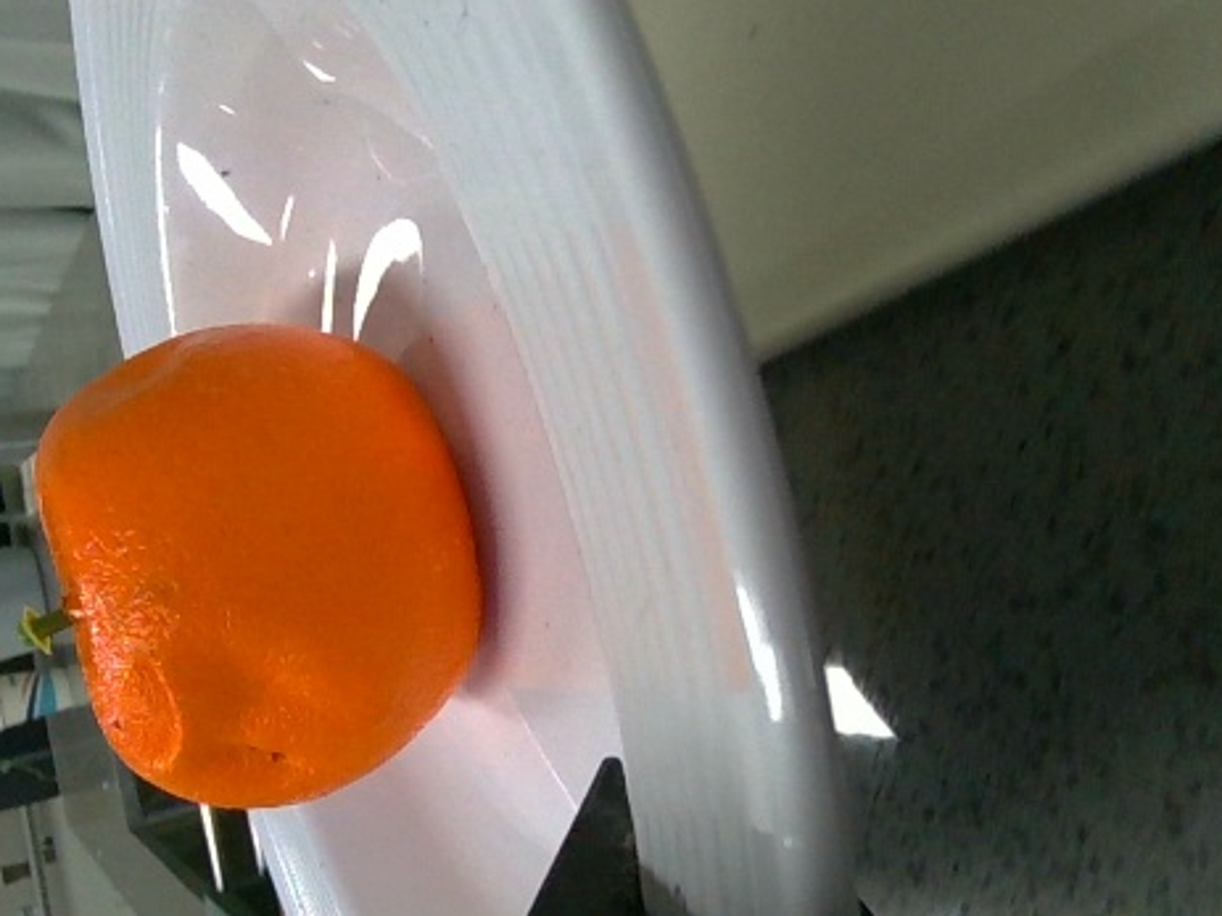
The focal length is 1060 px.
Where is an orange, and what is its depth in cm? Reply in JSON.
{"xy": [257, 526], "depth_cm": 13.3}
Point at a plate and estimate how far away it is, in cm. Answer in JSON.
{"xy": [381, 128], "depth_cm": 14.4}
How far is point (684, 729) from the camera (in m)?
0.067
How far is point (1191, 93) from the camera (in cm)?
12.7
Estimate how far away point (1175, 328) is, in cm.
13.8
